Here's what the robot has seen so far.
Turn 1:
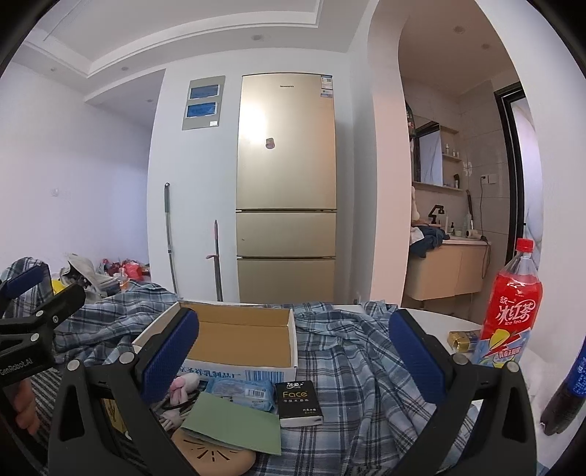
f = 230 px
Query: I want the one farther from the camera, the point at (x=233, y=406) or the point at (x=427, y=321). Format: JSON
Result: {"answer": "point at (x=427, y=321)"}
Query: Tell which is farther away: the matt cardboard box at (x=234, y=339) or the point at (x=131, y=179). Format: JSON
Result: {"answer": "point at (x=131, y=179)"}
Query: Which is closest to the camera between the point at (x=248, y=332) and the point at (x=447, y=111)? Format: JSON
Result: {"answer": "point at (x=248, y=332)"}
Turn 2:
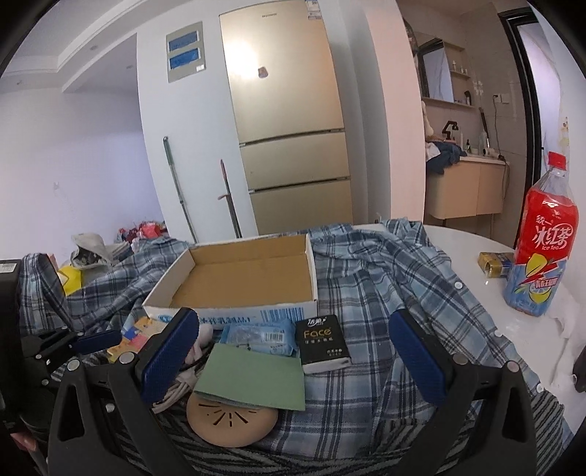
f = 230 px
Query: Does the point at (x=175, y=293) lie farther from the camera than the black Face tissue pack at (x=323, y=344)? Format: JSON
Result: {"answer": true}
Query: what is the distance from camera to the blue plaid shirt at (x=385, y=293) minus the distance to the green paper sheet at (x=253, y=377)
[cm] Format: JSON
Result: {"answer_cm": 10.3}
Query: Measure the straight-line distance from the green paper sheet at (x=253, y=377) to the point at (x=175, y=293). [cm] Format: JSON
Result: {"answer_cm": 23.4}
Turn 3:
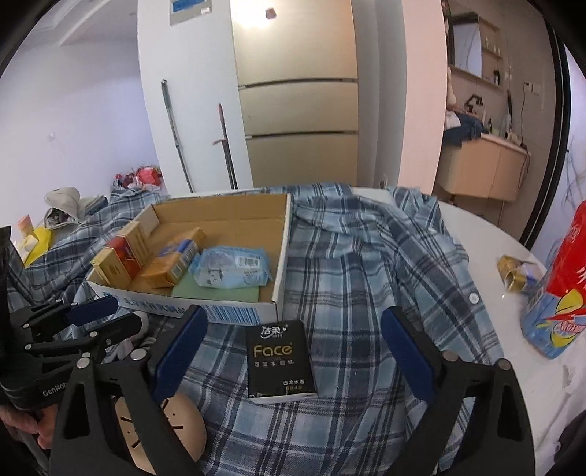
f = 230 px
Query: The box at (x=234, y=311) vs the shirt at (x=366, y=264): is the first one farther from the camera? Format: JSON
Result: {"answer": false}
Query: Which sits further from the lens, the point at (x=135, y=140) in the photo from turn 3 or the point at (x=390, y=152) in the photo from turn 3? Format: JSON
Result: {"answer": "point at (x=135, y=140) in the photo from turn 3"}
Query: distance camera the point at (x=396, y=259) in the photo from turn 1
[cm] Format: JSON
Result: {"answer_cm": 125.3}
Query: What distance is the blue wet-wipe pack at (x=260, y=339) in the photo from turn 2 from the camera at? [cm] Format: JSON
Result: {"answer_cm": 21.7}
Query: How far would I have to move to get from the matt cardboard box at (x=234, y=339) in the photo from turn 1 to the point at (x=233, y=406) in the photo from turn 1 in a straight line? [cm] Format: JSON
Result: {"answer_cm": 17.6}
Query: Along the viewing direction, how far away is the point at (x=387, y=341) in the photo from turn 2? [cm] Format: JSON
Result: {"answer_cm": 21.3}
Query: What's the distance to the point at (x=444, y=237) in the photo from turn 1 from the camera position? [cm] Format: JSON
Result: {"answer_cm": 120.8}
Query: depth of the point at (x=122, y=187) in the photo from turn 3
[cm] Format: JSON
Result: {"answer_cm": 216.4}
